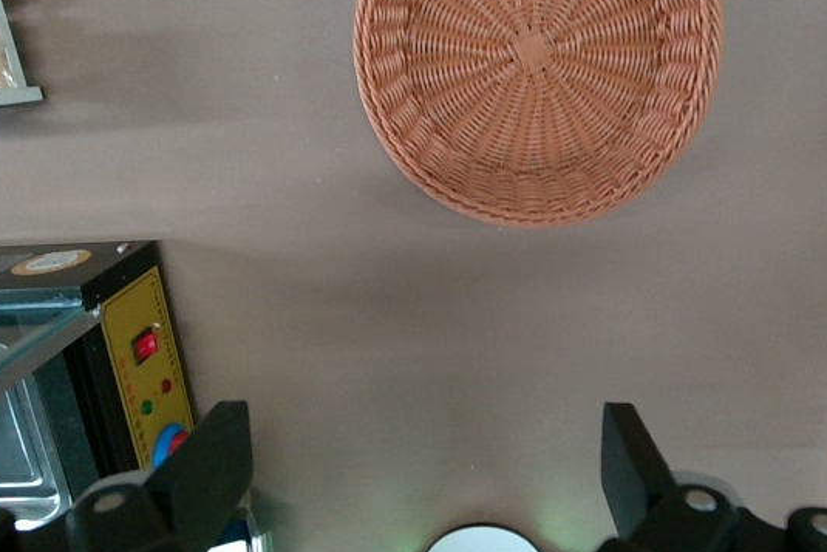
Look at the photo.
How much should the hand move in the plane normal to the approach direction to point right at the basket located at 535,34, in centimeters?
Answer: 6.5 centimeters right; 15.0 centimeters up
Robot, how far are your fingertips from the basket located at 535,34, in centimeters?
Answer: 41.2 centimeters
